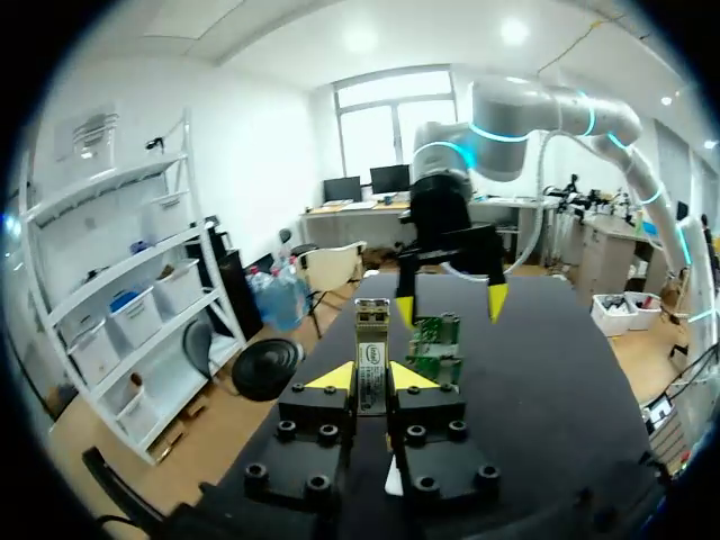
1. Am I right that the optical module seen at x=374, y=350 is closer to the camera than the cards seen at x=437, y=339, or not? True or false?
True
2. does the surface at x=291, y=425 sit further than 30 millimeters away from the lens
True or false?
True
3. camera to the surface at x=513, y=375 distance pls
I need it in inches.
13.5
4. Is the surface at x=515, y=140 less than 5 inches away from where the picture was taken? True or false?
False
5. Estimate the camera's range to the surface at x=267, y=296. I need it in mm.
1778
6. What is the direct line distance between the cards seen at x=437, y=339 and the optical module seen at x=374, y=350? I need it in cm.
23.7
